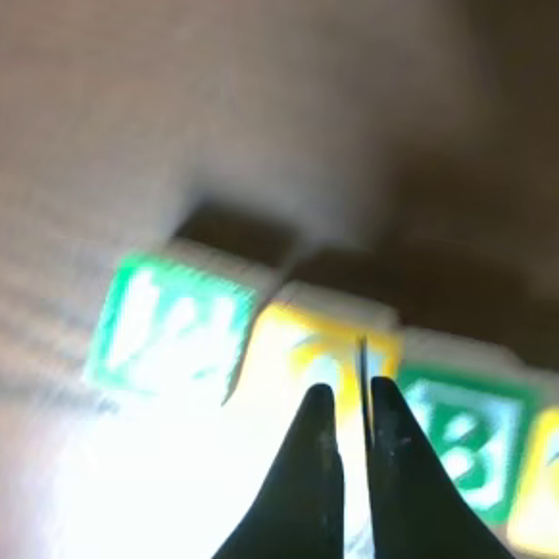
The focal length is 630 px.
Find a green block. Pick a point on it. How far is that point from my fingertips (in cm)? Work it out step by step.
Where the fingertips would meet: at (336, 439), depth ≈ 9.5 cm
Green block: at (179, 310), depth ≈ 13.0 cm
Forward = object depth - fingertip depth = 13.0 - 9.5 = 3.5 cm
Right of the fingertips ≈ -3.3 cm
Down from the fingertips ≈ -1.4 cm
Total distance = sqrt(forward^2 + right^2 + down^2) = sqrt(3.5^2 + (-3.3)^2 + (-1.4)^2) = 5.0 cm
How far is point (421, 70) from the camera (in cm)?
15.7
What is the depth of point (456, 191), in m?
0.157
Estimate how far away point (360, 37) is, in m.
0.157
